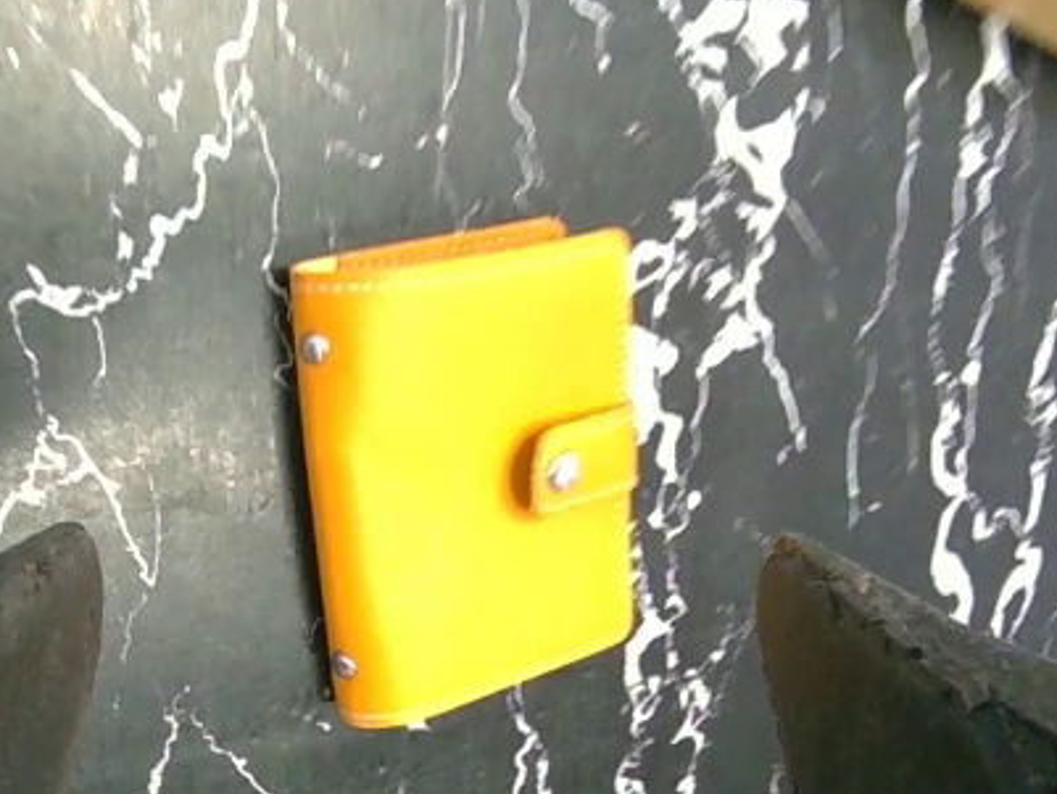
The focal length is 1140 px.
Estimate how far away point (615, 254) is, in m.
0.257
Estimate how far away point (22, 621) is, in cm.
12.1
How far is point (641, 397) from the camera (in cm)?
29.9
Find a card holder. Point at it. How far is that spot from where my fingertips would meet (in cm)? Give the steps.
Where the fingertips would meet: pixel (425, 553), depth ~ 14.9 cm
Card holder: pixel (459, 328), depth ~ 23.9 cm
Ahead = object depth - fingertip depth = 23.9 - 14.9 = 9.0 cm
Right of the fingertips ~ 0.6 cm
Down from the fingertips ~ -3.6 cm
Straight-line distance = sqrt(ahead**2 + right**2 + down**2) = sqrt(9.0**2 + 0.6**2 + (-3.6)**2) = 9.7 cm
